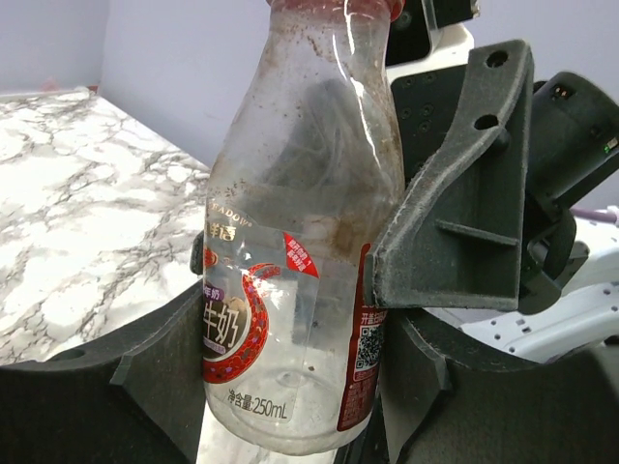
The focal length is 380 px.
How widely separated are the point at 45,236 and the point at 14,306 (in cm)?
10.8

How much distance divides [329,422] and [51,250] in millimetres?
461

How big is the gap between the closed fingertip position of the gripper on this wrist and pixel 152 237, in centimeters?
44.5

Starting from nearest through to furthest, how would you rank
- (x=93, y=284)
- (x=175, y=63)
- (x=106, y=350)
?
(x=106, y=350) < (x=93, y=284) < (x=175, y=63)

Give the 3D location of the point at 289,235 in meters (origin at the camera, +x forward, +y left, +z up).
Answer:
(0.106, 0.006, 0.000)

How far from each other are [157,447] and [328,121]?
0.090 m

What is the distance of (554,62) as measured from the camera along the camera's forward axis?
523 millimetres

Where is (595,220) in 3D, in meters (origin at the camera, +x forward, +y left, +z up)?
(0.303, -0.228, 0.013)

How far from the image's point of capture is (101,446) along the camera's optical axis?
0.210 ft

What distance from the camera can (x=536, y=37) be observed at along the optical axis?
0.518 m

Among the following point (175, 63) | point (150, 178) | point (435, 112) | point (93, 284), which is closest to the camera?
point (435, 112)

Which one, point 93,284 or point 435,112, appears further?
point 93,284

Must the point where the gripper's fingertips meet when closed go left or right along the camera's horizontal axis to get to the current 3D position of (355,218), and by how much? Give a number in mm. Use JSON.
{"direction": "right", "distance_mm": 19}

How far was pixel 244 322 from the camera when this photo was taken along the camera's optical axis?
0.108 metres

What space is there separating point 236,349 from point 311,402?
0.087ft

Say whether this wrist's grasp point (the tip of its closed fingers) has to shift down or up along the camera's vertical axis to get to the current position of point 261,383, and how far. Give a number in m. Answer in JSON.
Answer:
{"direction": "down", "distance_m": 0.023}

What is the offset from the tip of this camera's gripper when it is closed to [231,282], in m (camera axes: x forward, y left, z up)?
(-0.039, 0.017, 0.006)

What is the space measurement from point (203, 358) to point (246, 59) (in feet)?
2.169

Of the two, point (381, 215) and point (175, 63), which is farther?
point (175, 63)

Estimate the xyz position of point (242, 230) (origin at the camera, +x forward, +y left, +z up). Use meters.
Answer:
(0.108, 0.020, 0.002)

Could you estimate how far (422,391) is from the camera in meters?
0.071

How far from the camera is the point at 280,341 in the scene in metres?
0.107

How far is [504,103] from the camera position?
0.123 meters

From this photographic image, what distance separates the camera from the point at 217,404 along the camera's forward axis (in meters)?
0.112

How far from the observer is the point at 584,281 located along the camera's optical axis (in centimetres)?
29.7

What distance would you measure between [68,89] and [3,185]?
32.8 cm

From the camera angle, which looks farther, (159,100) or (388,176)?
(159,100)
